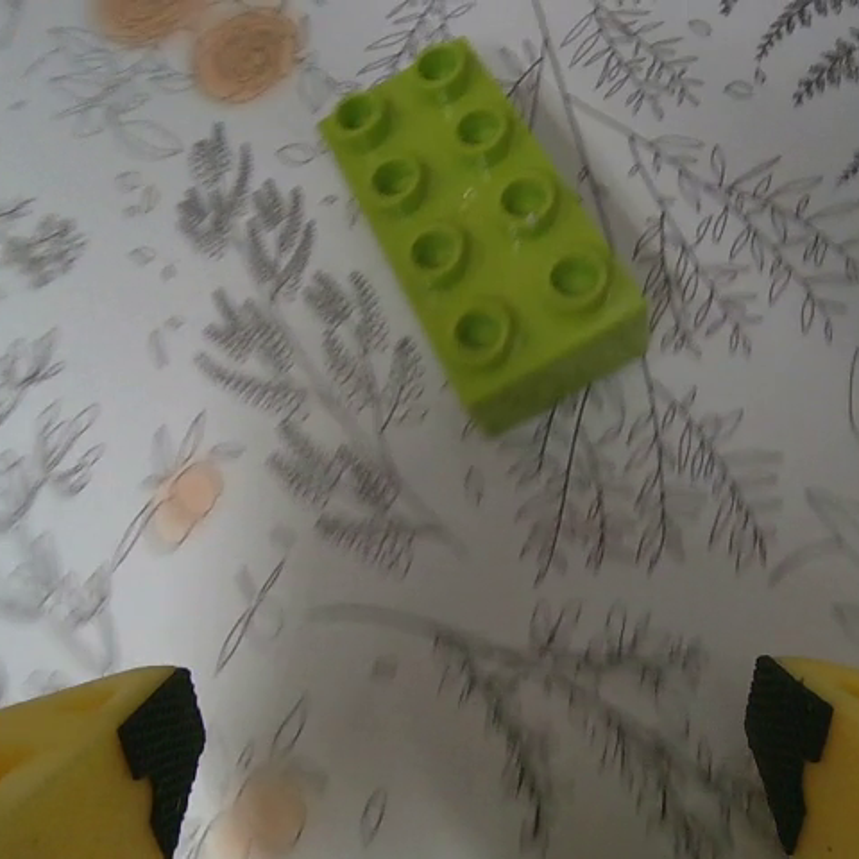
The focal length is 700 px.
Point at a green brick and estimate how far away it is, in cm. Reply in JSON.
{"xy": [484, 233], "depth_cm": 11.1}
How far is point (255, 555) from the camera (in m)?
0.127
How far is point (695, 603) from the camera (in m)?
0.107
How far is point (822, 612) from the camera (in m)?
0.102
